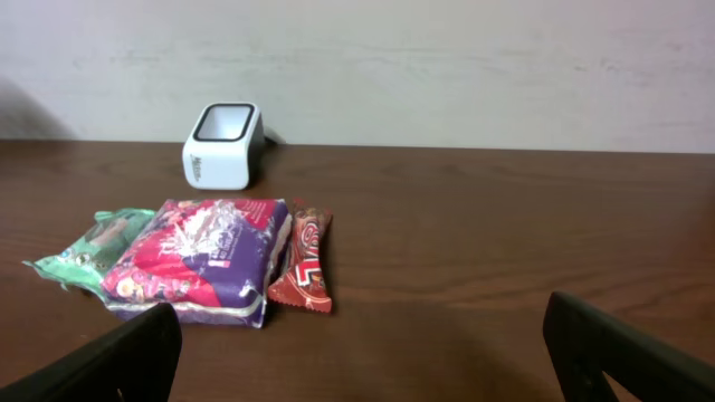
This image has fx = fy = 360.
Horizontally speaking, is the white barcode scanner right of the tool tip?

no

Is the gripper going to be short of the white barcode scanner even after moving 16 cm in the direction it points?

yes

